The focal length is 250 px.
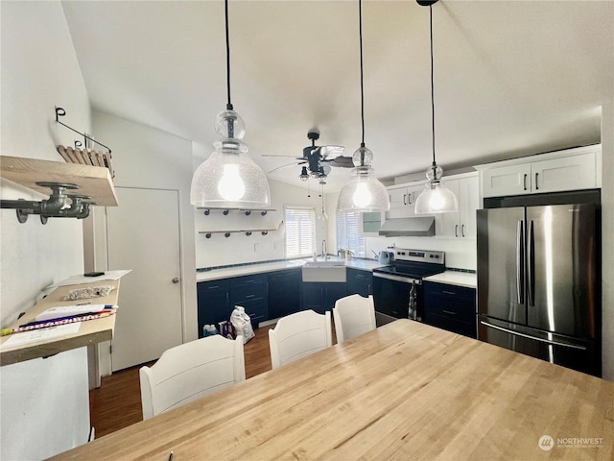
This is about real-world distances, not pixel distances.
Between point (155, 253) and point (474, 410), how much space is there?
3099 mm

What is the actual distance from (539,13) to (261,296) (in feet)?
12.3

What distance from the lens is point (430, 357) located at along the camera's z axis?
52.6 inches

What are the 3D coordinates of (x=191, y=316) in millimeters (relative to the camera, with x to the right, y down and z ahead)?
(-1428, 1061, 3115)

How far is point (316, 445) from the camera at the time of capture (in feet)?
2.64

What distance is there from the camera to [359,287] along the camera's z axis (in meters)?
3.92

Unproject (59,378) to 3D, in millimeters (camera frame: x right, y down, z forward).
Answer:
(-1160, 696, 1185)

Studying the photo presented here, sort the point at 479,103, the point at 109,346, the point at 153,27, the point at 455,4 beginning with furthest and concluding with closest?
the point at 109,346 → the point at 479,103 → the point at 153,27 → the point at 455,4

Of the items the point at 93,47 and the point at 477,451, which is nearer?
the point at 477,451

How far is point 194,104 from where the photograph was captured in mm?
2186

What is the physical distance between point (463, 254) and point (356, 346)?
2518 mm

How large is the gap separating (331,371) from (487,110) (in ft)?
7.06

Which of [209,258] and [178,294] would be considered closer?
[178,294]

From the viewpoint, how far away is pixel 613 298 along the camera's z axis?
1842 mm

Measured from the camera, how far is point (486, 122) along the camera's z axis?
208cm

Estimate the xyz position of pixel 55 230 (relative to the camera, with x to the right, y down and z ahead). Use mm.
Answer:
(-1241, 2, 1243)

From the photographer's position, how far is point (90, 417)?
82.3 inches

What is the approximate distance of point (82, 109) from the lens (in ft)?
6.65

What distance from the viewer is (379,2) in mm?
1238

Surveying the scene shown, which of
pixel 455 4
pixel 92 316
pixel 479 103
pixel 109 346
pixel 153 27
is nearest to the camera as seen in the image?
pixel 92 316

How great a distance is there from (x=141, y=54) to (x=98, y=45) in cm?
28

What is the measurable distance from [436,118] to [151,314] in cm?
350

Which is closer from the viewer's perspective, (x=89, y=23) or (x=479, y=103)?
(x=89, y=23)
